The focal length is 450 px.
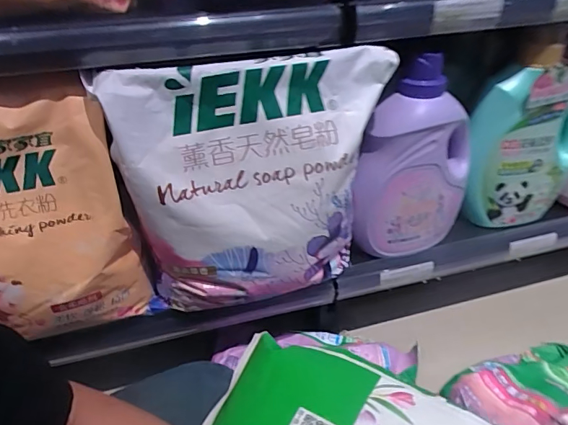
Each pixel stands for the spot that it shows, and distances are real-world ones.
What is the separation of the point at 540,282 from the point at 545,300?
38mm

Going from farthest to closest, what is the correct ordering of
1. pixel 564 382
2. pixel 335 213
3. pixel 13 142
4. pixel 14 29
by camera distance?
pixel 564 382 > pixel 335 213 > pixel 13 142 > pixel 14 29

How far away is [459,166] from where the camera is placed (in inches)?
26.46

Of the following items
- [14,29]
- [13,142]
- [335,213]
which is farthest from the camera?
[335,213]

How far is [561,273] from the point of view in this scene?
922 mm

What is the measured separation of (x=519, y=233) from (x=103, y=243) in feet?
2.099

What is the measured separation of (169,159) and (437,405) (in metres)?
0.336

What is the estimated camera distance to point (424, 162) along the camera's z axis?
0.600 meters

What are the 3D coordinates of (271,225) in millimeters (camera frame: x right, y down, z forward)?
(-15, 15, 521)

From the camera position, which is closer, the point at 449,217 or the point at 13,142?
the point at 13,142

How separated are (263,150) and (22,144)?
253 millimetres

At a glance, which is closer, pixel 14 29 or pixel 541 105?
pixel 14 29

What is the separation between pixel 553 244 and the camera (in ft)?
2.498

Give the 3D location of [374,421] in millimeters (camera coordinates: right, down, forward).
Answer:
(52, 119, 257)

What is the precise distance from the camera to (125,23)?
1.451ft

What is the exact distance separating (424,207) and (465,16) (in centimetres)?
25.2

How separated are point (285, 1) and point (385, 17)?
0.405 feet

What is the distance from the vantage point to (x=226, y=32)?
18.29 inches

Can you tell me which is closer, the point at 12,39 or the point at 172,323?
the point at 12,39

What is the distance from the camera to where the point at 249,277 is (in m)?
0.551

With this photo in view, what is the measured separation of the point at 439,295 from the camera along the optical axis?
2.826 ft

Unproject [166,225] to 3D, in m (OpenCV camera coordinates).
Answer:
(-0.129, 0.014, 0.489)

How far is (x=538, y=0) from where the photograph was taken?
21.60 inches
